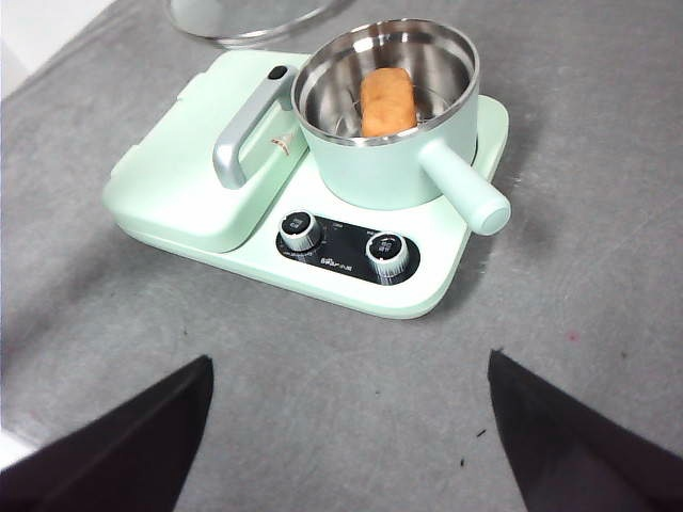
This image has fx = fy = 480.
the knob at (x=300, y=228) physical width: 33 millimeters
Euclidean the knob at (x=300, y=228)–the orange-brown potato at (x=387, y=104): 126 millimeters
